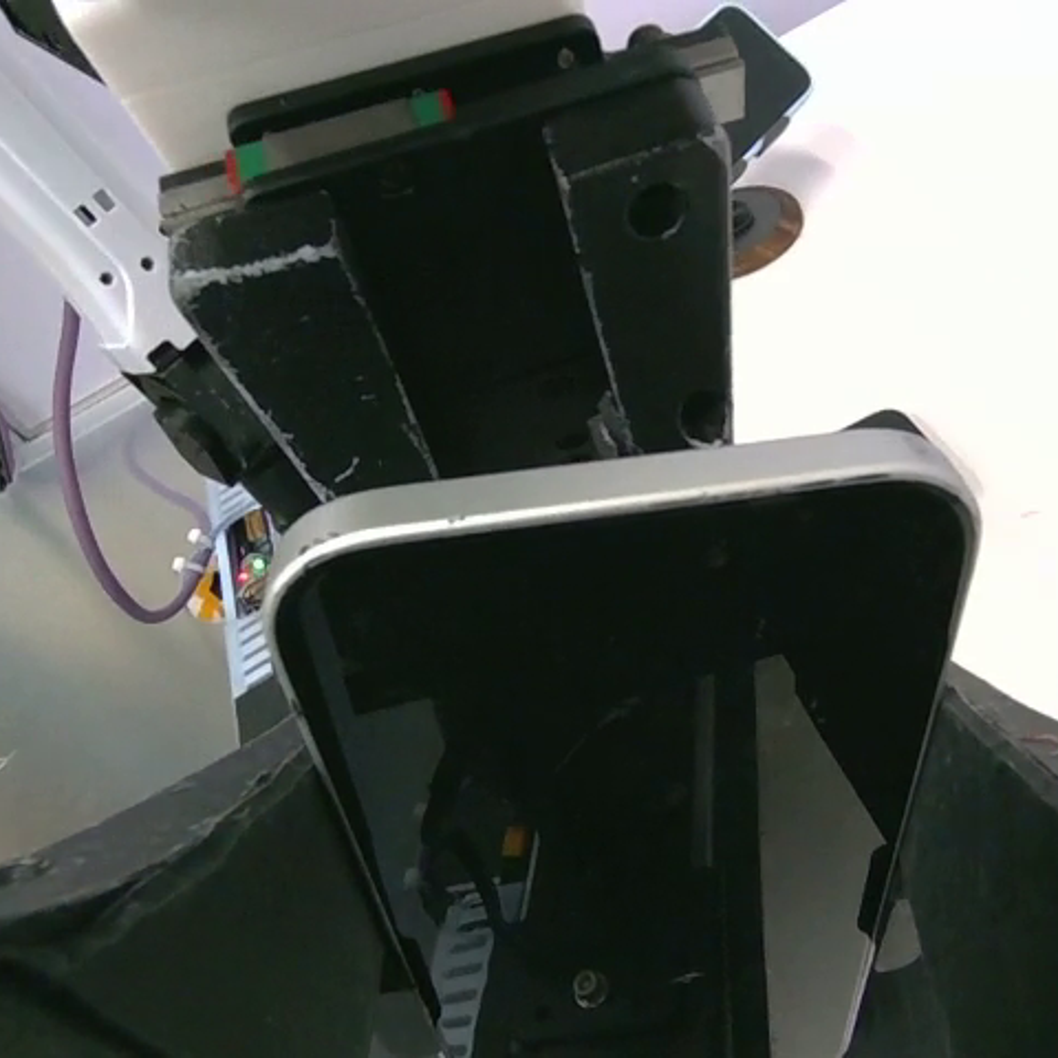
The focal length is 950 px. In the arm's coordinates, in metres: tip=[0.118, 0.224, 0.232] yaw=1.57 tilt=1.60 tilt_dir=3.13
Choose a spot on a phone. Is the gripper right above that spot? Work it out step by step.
Phone: at (530, 618)
Going straight down, the gripper lands at: (868, 1020)
Gap right in the image ≈ 0.007 m, after correcting for the viewing angle (in raw pixels, the point is left of the landing spot)
Gap up in the image ≈ -0.031 m, after correcting for the viewing angle (in raw pixels, the point is above the landing spot)
Image right, in the arm's axes = (cos(yaw), sin(yaw)) = (cos(1.57), sin(1.57)) = (0.001, 1.000)
Image up, in the arm's axes = (-sin(yaw), cos(yaw)) = (-1.000, 0.001)
Move = gap right × image right + gap up × image up = 0.007 × (0.001, 1.000) + (-0.031) × (-1.000, 0.001) = (0.031, 0.007) m
New position = tip + move = (0.118, 0.224) + (0.031, 0.007) = (0.149, 0.231) m
Distance to move = √(0.031² + 0.007²) = 0.032 m
Lined up (within 0.02 m)? 0.032 ≥ 0.02, so no
